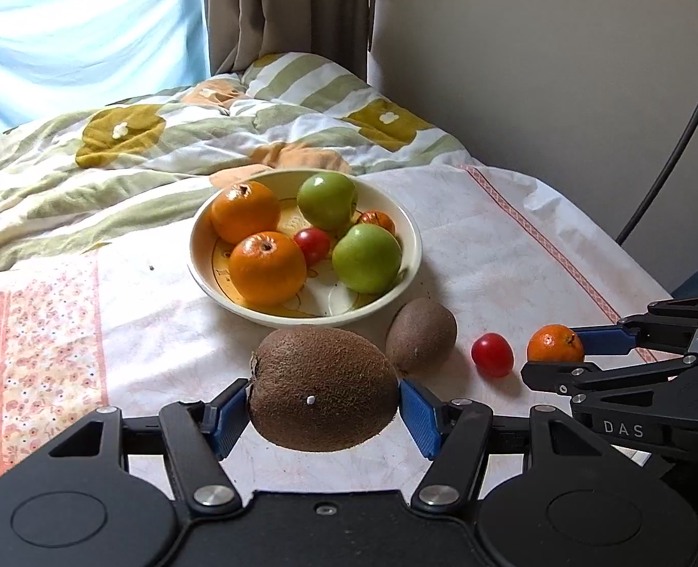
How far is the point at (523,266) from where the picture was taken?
About 36.9 centimeters.
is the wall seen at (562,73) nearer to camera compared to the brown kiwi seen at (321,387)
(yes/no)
No.
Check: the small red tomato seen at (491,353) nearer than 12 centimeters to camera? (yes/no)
No.
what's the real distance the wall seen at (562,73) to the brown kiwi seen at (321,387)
About 96.7 centimeters.
